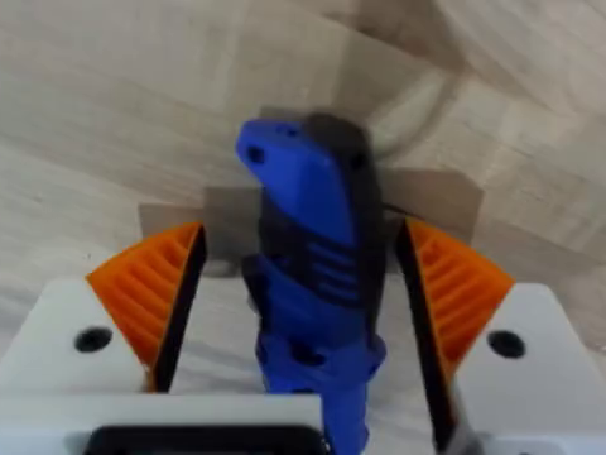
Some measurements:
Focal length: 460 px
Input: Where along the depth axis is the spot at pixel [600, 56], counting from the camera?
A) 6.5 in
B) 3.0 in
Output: A
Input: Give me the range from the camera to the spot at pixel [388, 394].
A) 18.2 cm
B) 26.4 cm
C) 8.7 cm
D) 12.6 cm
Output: B
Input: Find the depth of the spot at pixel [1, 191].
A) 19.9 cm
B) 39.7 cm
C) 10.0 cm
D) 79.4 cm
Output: A
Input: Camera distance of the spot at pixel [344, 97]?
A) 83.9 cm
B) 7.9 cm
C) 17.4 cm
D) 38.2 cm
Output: C
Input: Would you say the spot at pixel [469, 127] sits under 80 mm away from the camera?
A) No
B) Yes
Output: A
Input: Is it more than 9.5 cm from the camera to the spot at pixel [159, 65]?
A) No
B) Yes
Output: B
